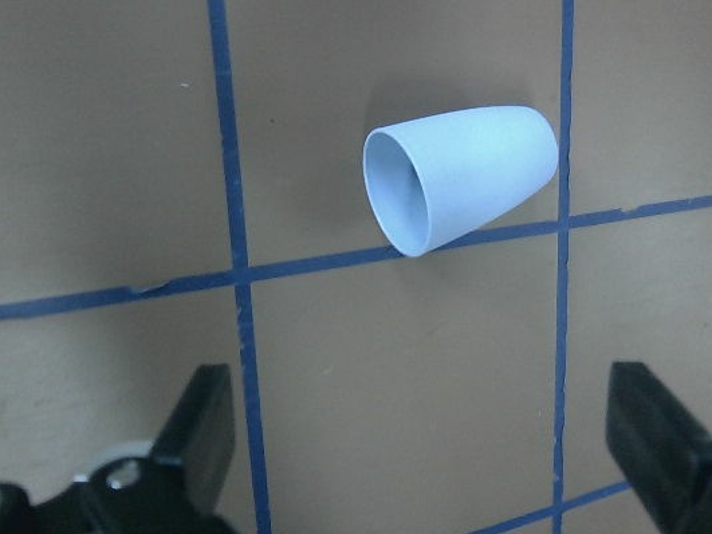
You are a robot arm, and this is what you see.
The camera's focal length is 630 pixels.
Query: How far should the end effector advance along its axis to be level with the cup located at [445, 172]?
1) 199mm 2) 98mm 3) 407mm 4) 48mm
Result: 1) 199mm
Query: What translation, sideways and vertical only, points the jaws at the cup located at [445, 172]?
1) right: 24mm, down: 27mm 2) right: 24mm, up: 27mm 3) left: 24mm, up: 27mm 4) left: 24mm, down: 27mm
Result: 2) right: 24mm, up: 27mm
